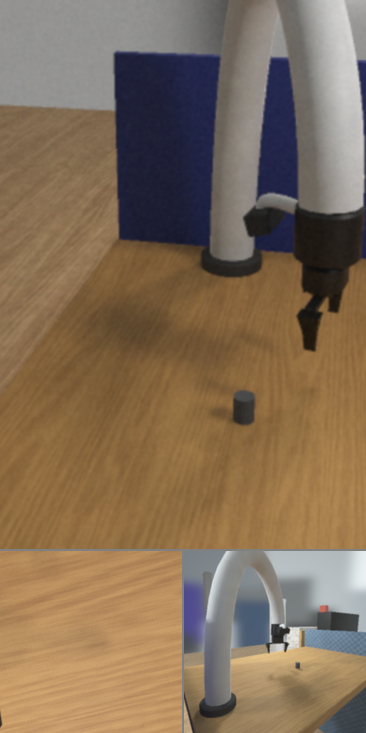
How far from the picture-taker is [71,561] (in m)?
0.168

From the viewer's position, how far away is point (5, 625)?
0.186m

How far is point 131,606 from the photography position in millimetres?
174

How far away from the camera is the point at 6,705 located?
0.679 feet

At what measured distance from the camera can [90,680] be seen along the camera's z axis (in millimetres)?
195

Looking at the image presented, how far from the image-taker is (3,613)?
18.3 cm
